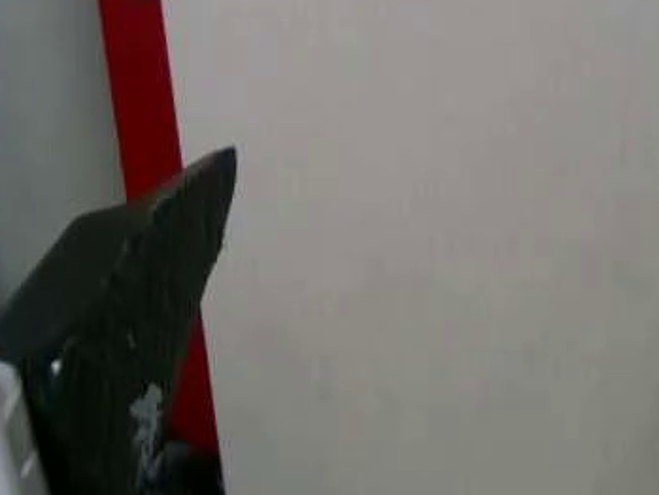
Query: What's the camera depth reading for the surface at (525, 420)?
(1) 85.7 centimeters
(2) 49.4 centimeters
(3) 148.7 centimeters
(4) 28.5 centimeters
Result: 2
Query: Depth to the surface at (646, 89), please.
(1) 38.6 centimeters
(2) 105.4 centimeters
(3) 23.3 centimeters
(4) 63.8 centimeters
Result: 1
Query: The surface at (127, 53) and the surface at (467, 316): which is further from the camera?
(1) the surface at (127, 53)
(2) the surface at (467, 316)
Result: 1
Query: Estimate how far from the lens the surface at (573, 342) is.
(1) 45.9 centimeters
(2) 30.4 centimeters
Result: 1
